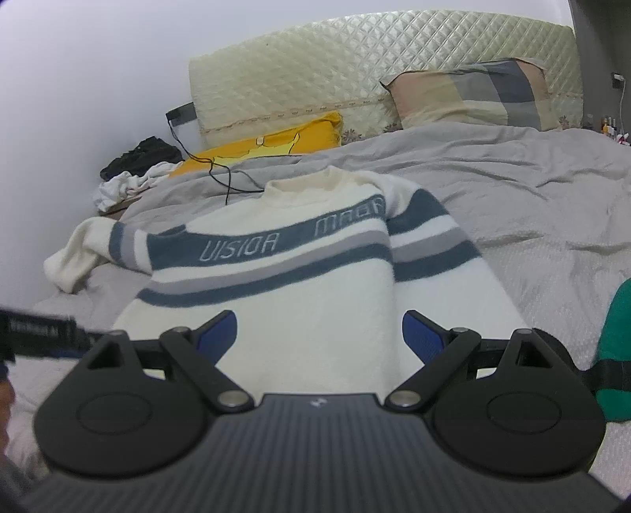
Question: Next: the spot at pixel x=328, y=290 or the checked pillow at x=473, y=93, which is closer to the camera?
Answer: The spot at pixel x=328, y=290

Question: Next: the yellow pillow at x=275, y=141 or the spot at pixel x=127, y=145, which is closer to the camera?
Answer: The yellow pillow at x=275, y=141

Question: Next: the quilted headboard at x=355, y=59 or the spot at pixel x=182, y=232, which is closer to the camera?
Answer: The spot at pixel x=182, y=232

Question: Next: the spot at pixel x=549, y=321 or the spot at pixel x=410, y=23, which is closer to the camera?
Answer: The spot at pixel x=549, y=321

